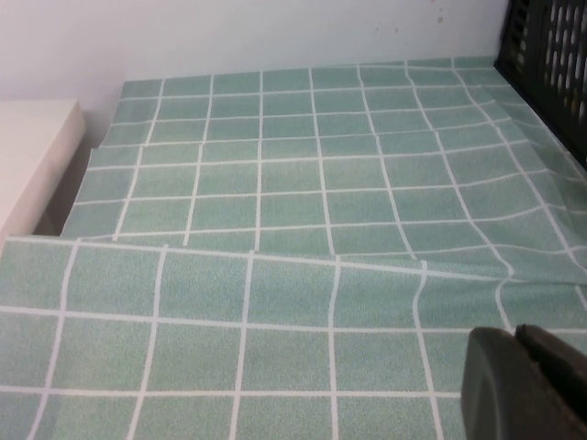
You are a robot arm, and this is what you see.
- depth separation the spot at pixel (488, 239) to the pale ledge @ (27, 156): 106 millimetres
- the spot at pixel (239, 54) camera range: 554 millimetres
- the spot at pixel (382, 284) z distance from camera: 302 millimetres
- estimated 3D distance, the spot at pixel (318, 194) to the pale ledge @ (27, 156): 243 millimetres
